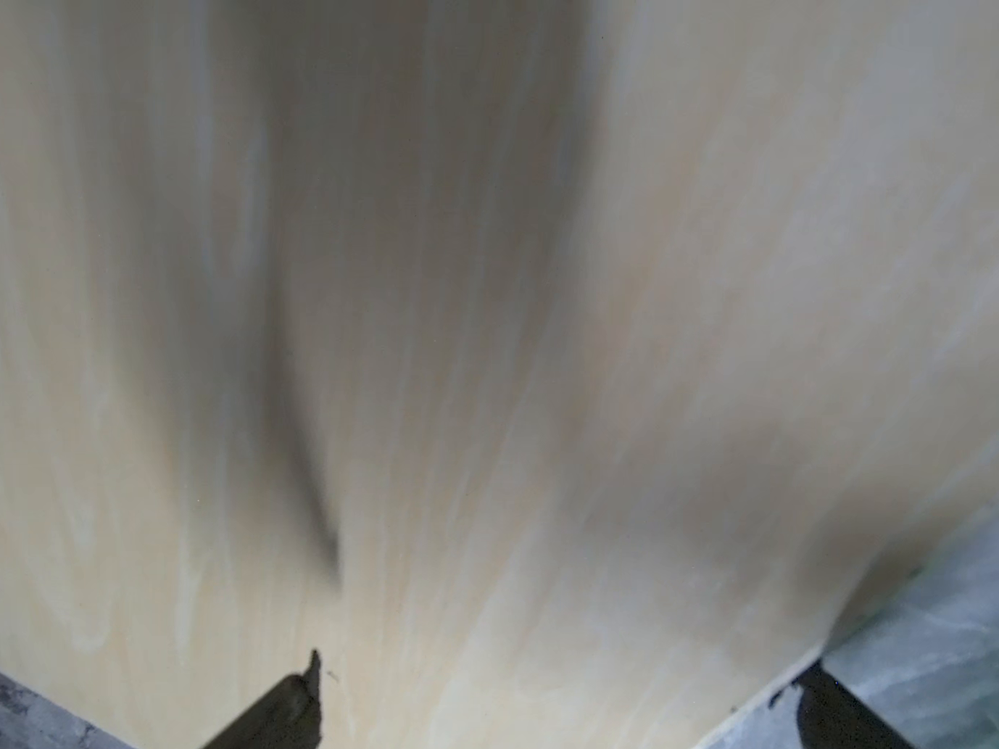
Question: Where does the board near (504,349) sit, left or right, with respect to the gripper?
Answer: left

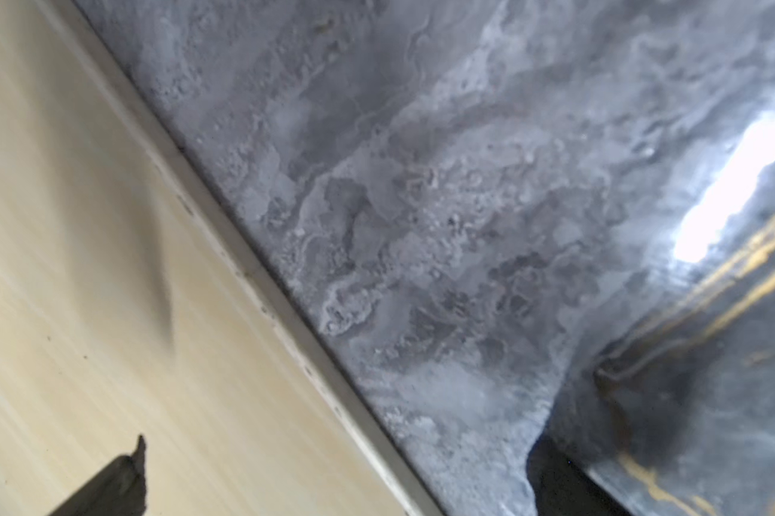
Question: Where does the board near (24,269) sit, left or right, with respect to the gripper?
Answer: left

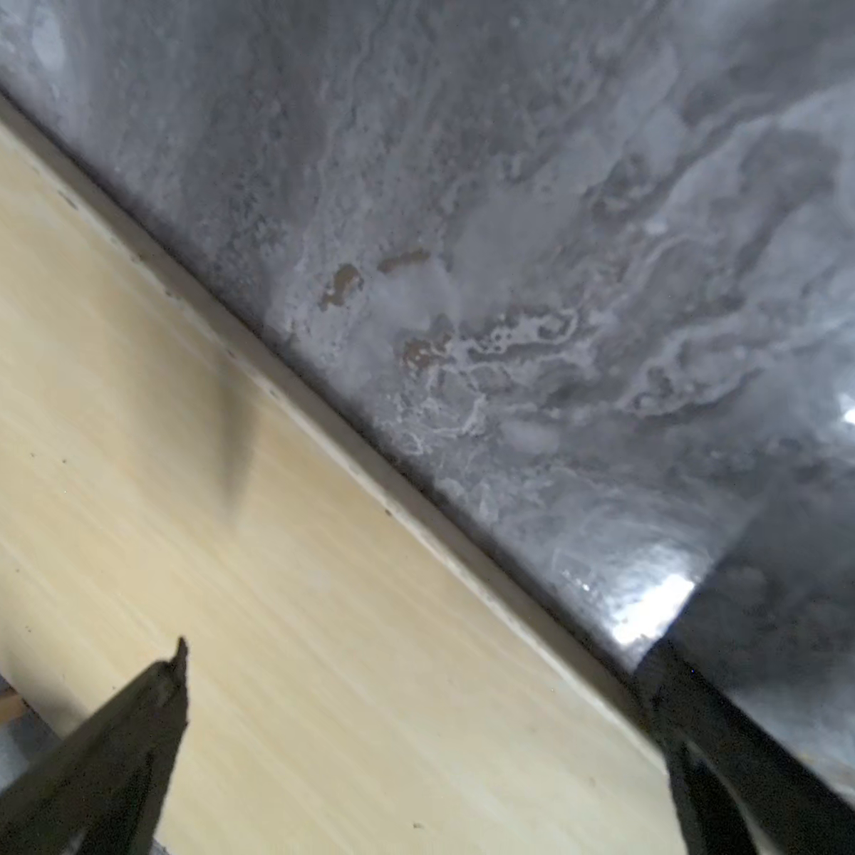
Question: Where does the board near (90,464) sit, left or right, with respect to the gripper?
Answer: left

